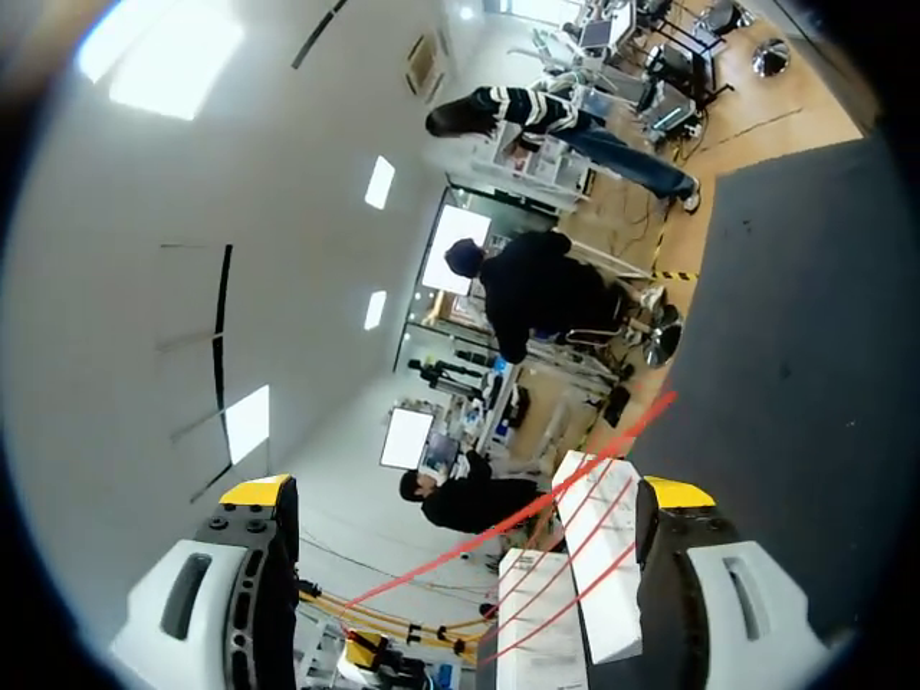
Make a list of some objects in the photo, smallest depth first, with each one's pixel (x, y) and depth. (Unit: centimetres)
white desk: [511, 373], 183.1 cm
white monitor screen: [454, 224], 199.1 cm
white monitor screen: [247, 423], 208.4 cm
white monitor screen: [407, 431], 248.4 cm
black computer monitor: [442, 452], 256.8 cm
white desk: [558, 180], 364.7 cm

